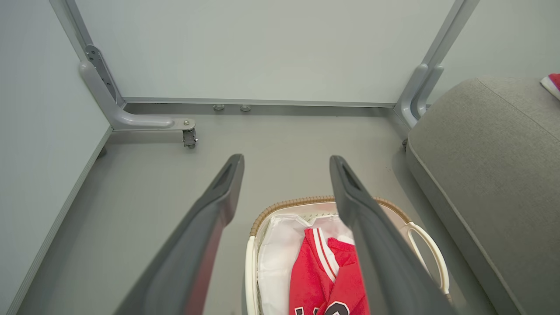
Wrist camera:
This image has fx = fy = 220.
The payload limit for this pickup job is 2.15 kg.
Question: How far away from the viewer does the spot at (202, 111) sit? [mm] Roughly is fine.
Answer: 766 mm.

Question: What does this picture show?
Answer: Two dark gripper fingers reach over an open container holding red and white clothing, on a grey floor beside a grey upholstered piece and white panels on metal frames.

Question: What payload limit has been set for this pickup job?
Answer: 2.15 kg

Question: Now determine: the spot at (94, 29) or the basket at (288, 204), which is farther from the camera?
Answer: The spot at (94, 29).

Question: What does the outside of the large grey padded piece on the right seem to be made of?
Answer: It seems to be covered in woven fabric.

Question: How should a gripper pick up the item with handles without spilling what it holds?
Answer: Lift by the handles, keeping it upright

